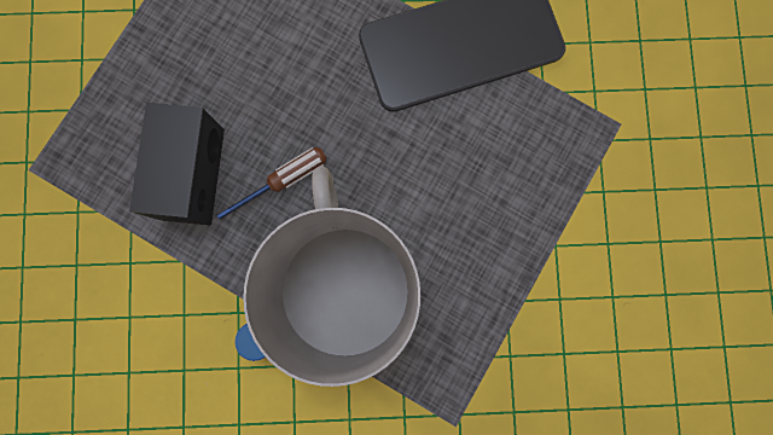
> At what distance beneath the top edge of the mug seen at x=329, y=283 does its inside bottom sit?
10.8cm.
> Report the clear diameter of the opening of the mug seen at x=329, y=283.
9.2cm.
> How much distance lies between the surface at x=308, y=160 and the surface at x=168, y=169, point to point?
9.6cm.
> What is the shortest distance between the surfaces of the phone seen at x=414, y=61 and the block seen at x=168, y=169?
11.9cm.
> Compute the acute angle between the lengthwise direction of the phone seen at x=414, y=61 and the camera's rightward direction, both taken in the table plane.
18°.
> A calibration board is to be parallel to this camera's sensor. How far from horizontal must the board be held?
7°.
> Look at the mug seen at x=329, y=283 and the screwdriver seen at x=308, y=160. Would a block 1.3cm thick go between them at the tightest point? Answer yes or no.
Yes.
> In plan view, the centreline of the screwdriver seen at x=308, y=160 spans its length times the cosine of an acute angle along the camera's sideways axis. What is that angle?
32°.
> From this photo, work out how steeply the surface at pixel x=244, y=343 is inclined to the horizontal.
0°.
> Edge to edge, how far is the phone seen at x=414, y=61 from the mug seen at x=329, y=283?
8.0cm.
